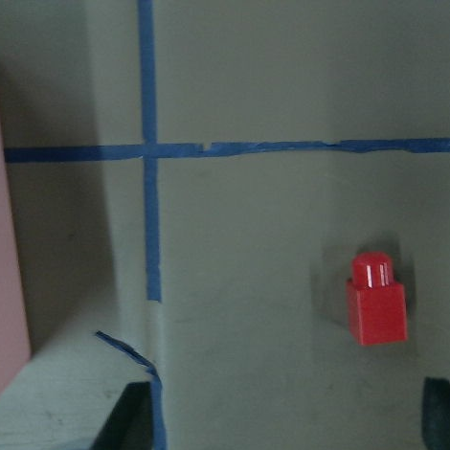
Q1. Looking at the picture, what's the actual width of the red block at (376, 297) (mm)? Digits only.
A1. 37

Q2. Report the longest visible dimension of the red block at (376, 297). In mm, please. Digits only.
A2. 59

